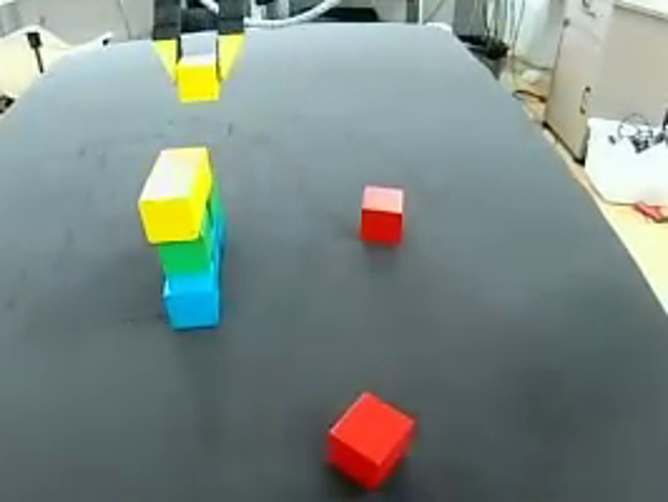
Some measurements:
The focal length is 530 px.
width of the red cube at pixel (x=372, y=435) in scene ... 3.6 cm
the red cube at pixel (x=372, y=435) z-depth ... 25.0 cm
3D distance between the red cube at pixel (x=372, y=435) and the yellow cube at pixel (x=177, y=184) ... 17.8 cm
